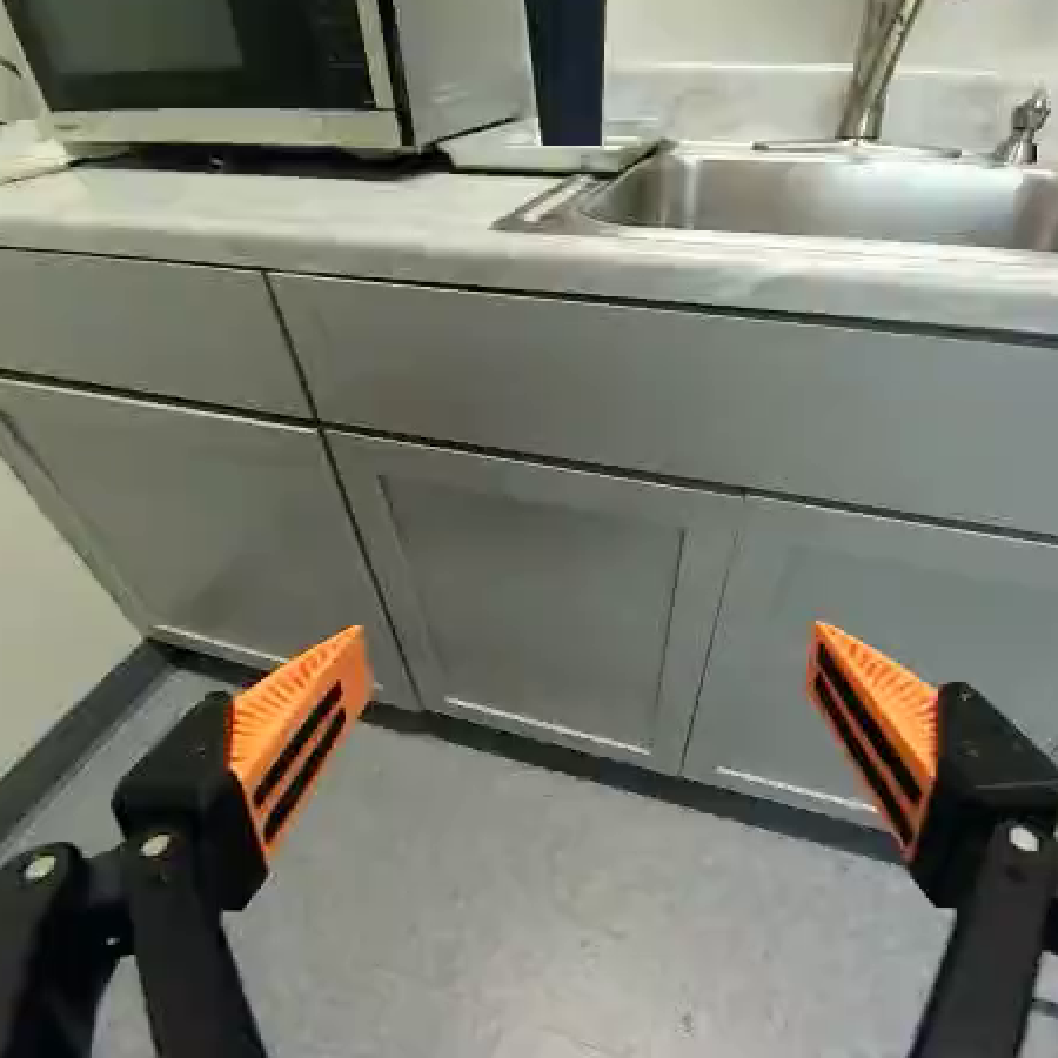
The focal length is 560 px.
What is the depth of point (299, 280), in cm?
48.9
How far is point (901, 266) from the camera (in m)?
0.37
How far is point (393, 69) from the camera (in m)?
0.55
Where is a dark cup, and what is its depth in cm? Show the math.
Location: (565, 1)
Edge pixels: (532, 59), (603, 59)
Size in pixels = 603 - 532 = 71 px
Actual size ~ 7.5 cm
Depth = focal length * actual size / size in pixels = 560 * 7.5 / 71 = 59.2 cm
